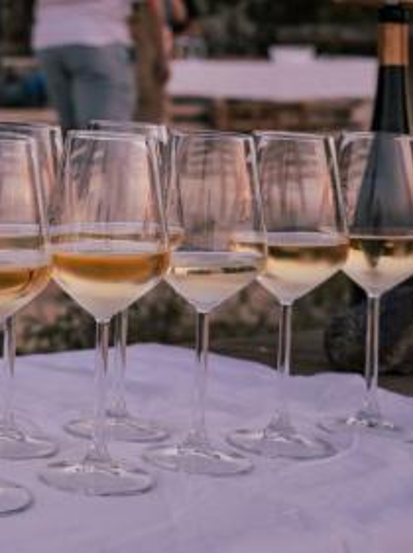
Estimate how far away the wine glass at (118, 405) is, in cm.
147.6
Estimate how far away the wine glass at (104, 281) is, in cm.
132.8
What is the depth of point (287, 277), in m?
1.47
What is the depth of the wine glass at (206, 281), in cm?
140.4
